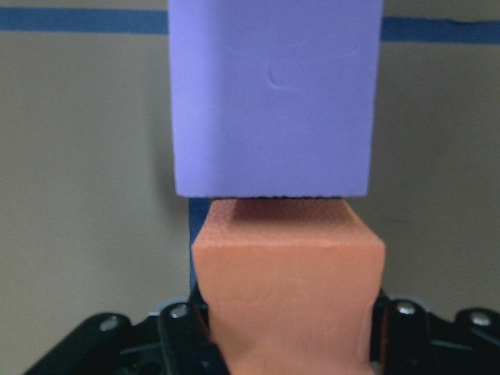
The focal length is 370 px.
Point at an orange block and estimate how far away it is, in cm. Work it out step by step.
Position in the image: (289, 269)
Opposite edges: (199, 286), (379, 286)
Span in pixels = 379 − 199 = 180 px
Physical span ≈ 5.5 cm
Depth = focal length × physical span ÷ span in pixels = 370 × 5.5 ÷ 180 = 11.3 cm
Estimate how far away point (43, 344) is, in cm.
20.2
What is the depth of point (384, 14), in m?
0.16
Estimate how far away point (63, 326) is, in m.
0.20
